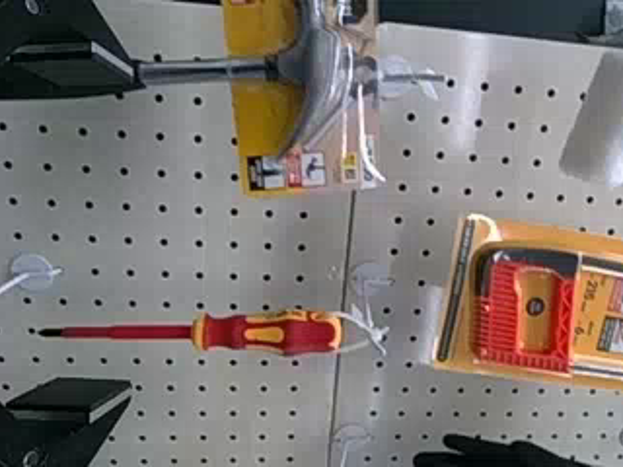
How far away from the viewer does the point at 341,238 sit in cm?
36.9

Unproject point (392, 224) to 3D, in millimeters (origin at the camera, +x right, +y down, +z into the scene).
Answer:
(71, -8, 367)

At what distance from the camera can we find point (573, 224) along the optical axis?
1.219 ft

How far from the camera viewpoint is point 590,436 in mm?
445

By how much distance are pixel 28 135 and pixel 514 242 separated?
379 millimetres

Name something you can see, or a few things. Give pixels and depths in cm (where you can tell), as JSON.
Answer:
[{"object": "steel-shafted hammer", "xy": [213, 69], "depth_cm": 24.5}, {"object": "white tie", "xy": [374, 331]}]

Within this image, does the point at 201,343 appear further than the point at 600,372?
No

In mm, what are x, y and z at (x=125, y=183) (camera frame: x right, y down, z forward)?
(-150, -40, 349)

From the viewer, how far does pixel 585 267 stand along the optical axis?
0.986 ft

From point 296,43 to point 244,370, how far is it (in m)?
0.295

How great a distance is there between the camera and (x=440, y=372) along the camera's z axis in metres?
0.414

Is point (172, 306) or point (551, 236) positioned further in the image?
point (172, 306)

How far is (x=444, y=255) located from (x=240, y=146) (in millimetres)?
214

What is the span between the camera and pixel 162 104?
332mm

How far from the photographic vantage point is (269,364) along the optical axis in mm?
403

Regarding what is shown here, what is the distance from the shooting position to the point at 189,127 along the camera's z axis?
33.8 cm

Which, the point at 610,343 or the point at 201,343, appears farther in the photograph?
the point at 610,343

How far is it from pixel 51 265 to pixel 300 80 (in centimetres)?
27.1
